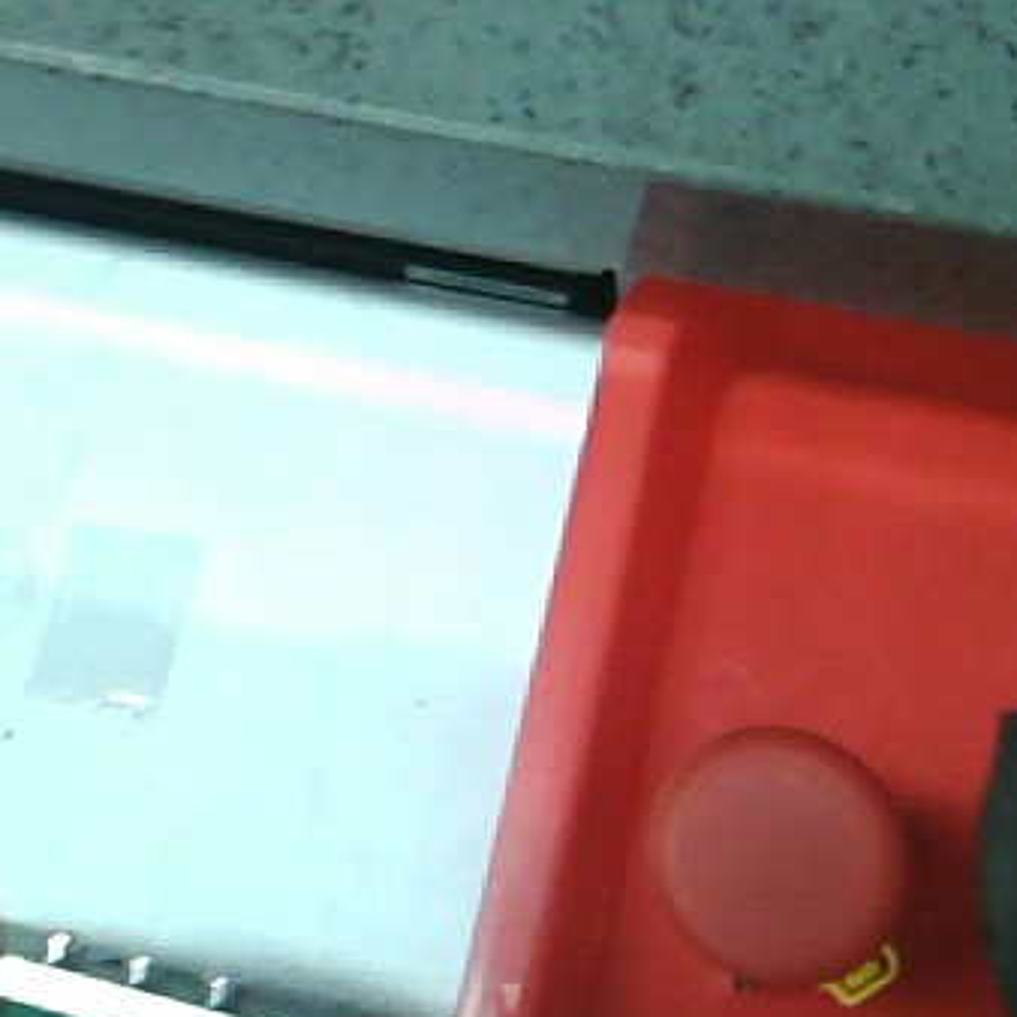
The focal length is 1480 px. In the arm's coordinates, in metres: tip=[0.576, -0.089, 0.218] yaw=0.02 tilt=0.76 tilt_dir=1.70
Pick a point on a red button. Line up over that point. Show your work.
Red button: at (777, 837)
Spot straight below the gripper: (607, 974)
Error right in the image ≈ 0.029 m
Error up in the image ≈ 0.014 m
Image right, in the arm's axes = (cos(yaw), sin(yaw)) = (cos(0.02), sin(0.02)) = (1.000, 0.020)
Image up, in the arm's axes = (-sin(yaw), cos(yaw)) = (-0.020, 1.000)
Move = error right * image right + error up * image up = 0.029 * (1.000, 0.020) + 0.014 * (-0.020, 1.000) = (0.029, 0.015) m
Goal = tip + move = (0.576, -0.089) + (0.029, 0.015) = (0.605, -0.074) m
Distance to move = sqrt(0.029^2 + 0.015^2) = 0.033 m
Lined up before moving (within 0.02 m)? 0.033 >= 0.02, so no
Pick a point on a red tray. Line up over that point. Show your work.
Red tray: at (880, 537)
Spot straight below the gripper: (607, 974)
Error right in the image ≈ 0.061 m
Error up in the image ≈ 0.084 m
Image right, in the arm's axes = (cos(yaw), sin(yaw)) = (cos(0.02), sin(0.02)) = (1.000, 0.020)
Image up, in the arm's axes = (-sin(yaw), cos(yaw)) = (-0.020, 1.000)
Move = error right * image right + error up * image up = 0.061 * (1.000, 0.020) + 0.084 * (-0.020, 1.000) = (0.059, 0.085) m
Goal = tip + move = (0.576, -0.089) + (0.059, 0.085) = (0.635, -0.004) m
Distance to move = sqrt(0.059^2 + 0.085^2) = 0.103 m
Lined up before moving (within 0.02 m)? 0.103 >= 0.02, so no
